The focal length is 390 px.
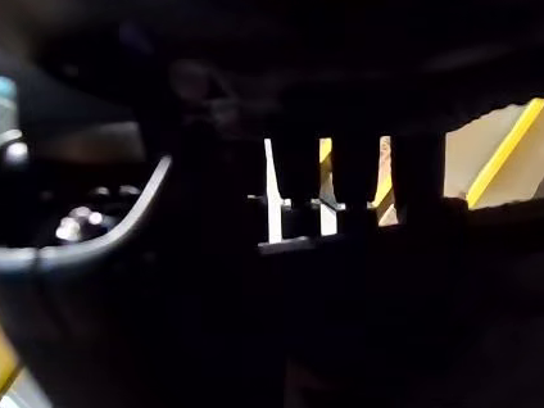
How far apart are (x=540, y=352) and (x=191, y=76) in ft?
0.25

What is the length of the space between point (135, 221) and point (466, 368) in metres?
0.06

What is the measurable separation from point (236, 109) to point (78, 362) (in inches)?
1.62

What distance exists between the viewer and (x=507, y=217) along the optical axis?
2.70 inches

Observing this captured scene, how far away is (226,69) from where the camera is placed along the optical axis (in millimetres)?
54

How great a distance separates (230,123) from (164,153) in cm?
1.1

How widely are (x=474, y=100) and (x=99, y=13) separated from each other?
0.05 meters

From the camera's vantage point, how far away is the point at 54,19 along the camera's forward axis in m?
0.05

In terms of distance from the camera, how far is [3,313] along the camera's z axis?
0.05m

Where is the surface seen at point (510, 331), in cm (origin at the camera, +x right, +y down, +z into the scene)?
(4.4, 2.3, 6.9)

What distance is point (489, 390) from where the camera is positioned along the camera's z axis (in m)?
0.07

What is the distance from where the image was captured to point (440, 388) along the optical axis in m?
0.07

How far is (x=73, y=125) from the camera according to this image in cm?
5.8

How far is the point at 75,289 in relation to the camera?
50 mm

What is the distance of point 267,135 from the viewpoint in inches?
2.42

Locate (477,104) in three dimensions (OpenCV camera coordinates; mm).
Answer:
(32, -15, 59)

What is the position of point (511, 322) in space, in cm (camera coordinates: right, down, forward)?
(4.4, 2.2, 6.9)
